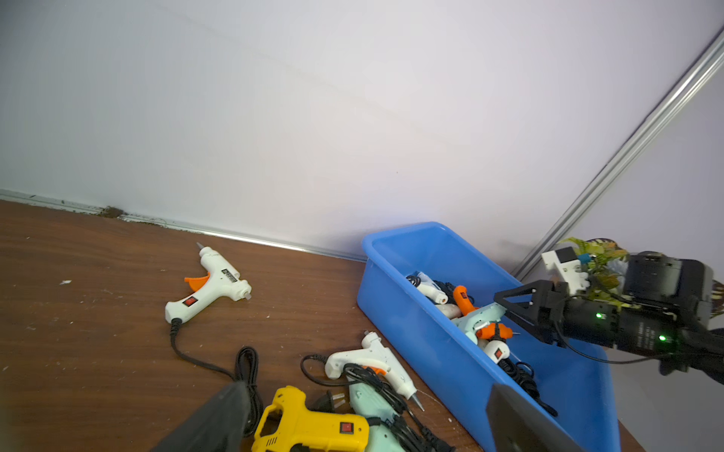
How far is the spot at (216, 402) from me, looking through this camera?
approx. 78 millimeters
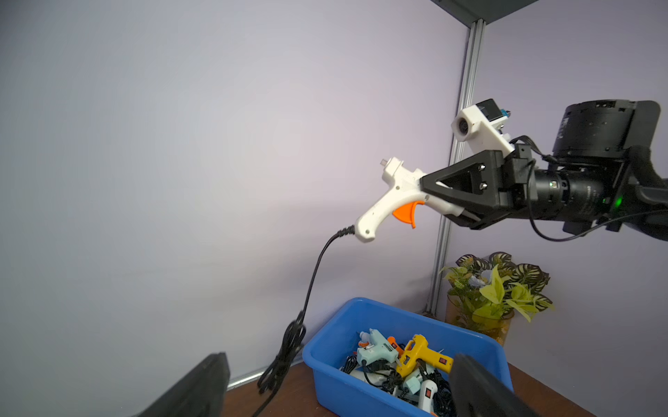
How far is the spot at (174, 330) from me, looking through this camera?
approx. 491 millimeters
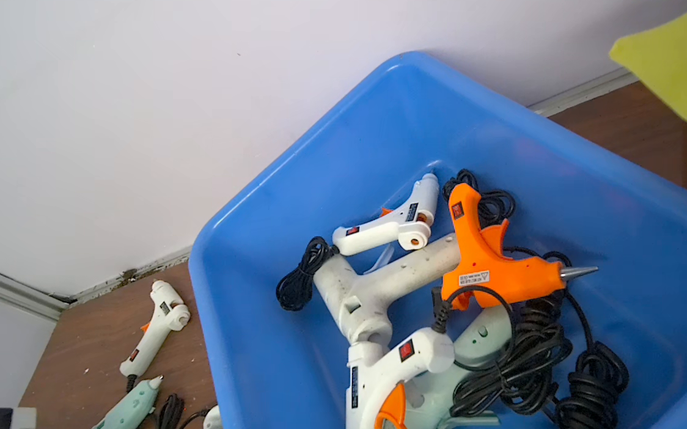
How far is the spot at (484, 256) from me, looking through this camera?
approx. 324 millimeters
